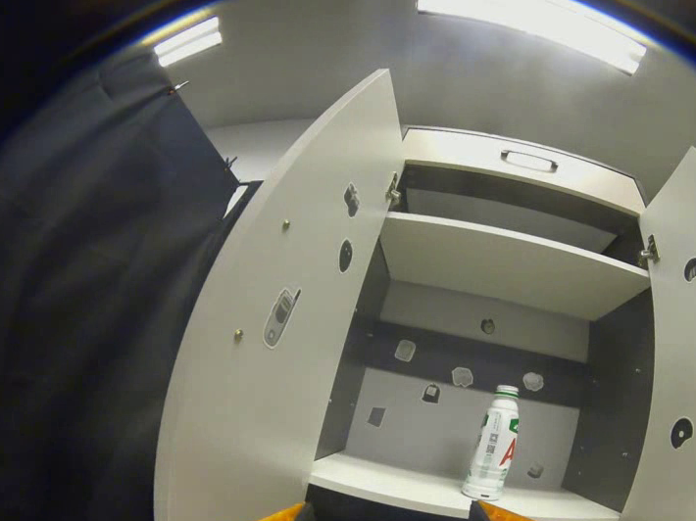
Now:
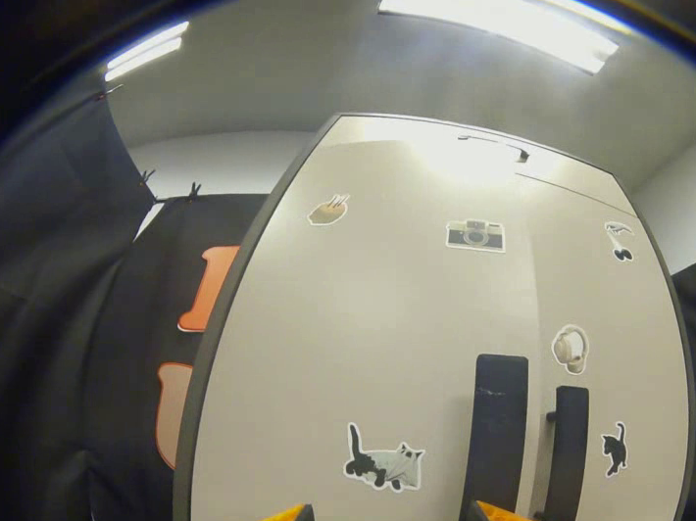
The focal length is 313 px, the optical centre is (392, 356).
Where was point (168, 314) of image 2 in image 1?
hidden
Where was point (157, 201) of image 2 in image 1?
[240, 183]
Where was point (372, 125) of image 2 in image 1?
[436, 138]
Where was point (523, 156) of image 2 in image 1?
[553, 166]
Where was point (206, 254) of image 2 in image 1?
hidden
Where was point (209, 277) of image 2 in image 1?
hidden
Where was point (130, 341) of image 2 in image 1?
hidden
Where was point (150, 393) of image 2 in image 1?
hidden
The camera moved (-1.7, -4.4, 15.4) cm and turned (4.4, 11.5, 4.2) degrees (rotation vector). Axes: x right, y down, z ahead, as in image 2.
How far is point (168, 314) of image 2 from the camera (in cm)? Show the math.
Match in image 1: hidden, so can't triangulate
Depth by eye ≈ 65.2 cm
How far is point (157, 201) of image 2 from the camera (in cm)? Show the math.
Match in image 1: (240, 183)
Lens distortion: too large to triangulate
Depth by eye ≈ 75.6 cm
